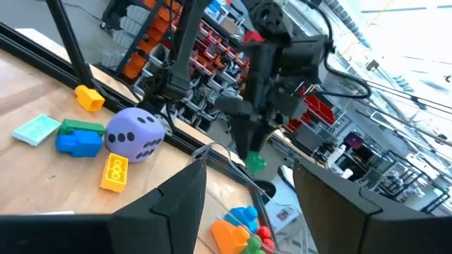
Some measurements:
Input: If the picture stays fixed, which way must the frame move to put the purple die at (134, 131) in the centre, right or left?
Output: Left
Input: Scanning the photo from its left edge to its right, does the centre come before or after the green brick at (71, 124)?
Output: After
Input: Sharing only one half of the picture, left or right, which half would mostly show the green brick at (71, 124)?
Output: Left
